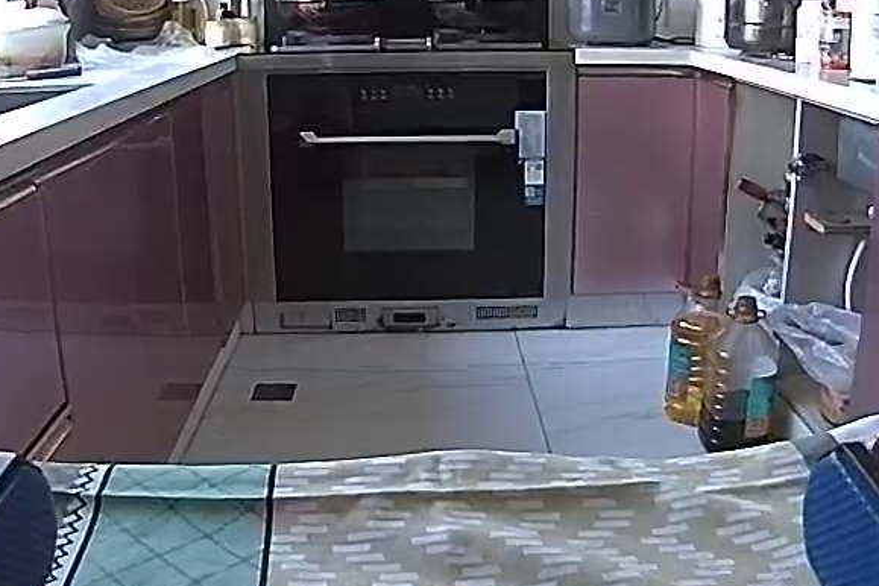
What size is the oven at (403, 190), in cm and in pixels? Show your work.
Physical size ≈ 80.2 cm
Edges: (264, 192), (568, 188)
Size in the image = √((568 − 264)² + (192 − 188)²) = 304 px
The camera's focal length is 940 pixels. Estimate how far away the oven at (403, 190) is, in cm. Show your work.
Depth = focal length × physical size / size in the image = 940 × 80.2 / 304 = 248.0 cm
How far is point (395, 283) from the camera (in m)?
2.521
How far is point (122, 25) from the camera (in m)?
2.624
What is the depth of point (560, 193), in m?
2.466
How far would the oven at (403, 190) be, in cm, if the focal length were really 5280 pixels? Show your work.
Depth = focal length × physical size / size in the image = 5280 × 80.2 / 304 = 1392.9 cm
